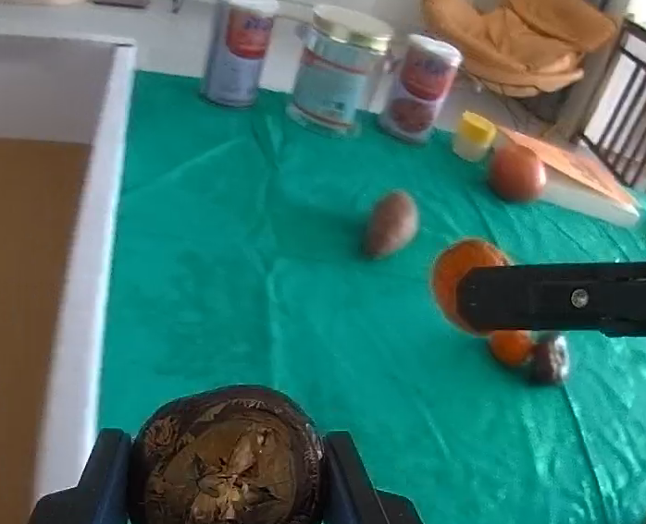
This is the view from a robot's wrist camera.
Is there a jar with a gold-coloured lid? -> Yes, a jar with a gold-coloured lid stands at the back.
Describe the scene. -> A green cloth is spread out with several roundish items on it, including orange, reddish and brown ones, and containers stand along its far side. A dark brown round object sits between black gripper fingers at the bottom, and another black arm reaches in from the right. A white-edged box with a brown interior is on the left.
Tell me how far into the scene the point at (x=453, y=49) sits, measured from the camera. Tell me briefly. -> Roughly 61.1 centimetres from the viewpoint.
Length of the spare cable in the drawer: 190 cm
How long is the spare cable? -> 190 cm
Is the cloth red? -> No, the cloth is green.
